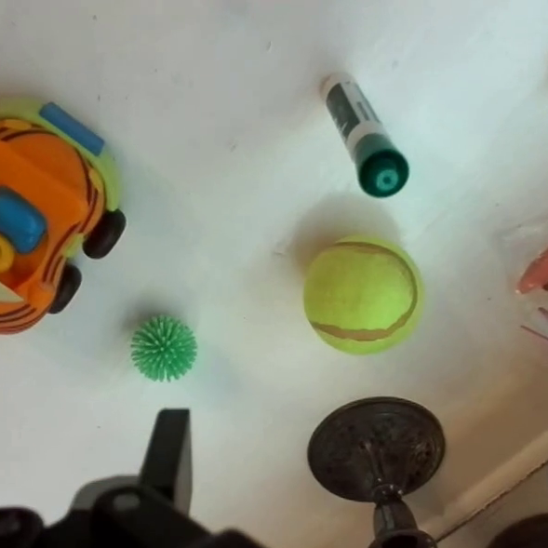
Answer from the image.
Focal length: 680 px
Pushed sideways the short way to the frame's border, which border does the yellow-green ball near [363, 294] hit, left or right?
Answer:
Right.
If a laser pointer held at the spiky green ball near [163, 348] put its dot on the yellow-green ball near [363, 294], in which direction across the image was it shining, left or right?
Answer:
Right.
To tow the dark candle holder near [380, 474] further from the centre of the photo, which side of it should the rope be tied to, right or left?
Answer:
Right.
To blur out the part of the dark candle holder near [380, 474] for privacy, which half of the image can stay sharp, right or left?
Answer:
Left.
To fix the centring error on the spiky green ball near [163, 348], should the camera be rotated right or left?
Answer:
Left.
